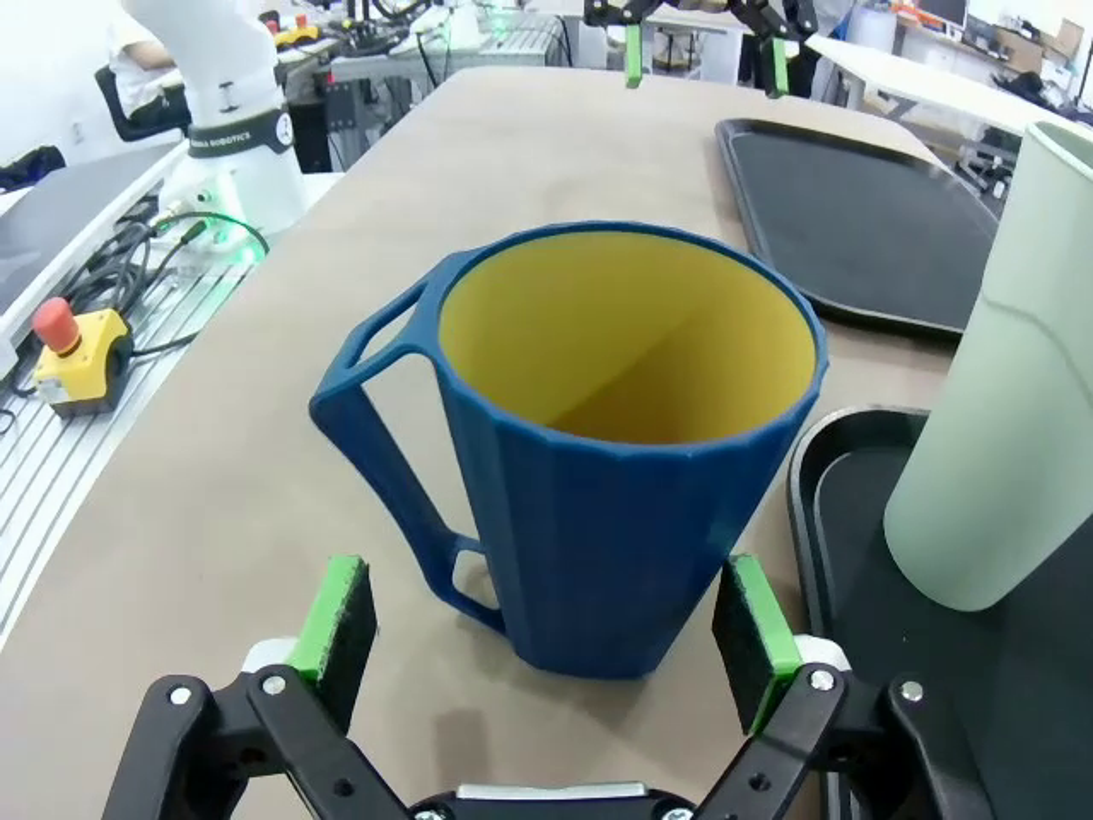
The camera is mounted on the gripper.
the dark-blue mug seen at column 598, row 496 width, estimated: 9.1 centimeters
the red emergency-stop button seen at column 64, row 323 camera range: 40.3 centimeters
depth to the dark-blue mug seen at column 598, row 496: 9.9 centimeters
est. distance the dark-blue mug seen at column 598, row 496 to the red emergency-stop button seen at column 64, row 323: 52.5 centimeters
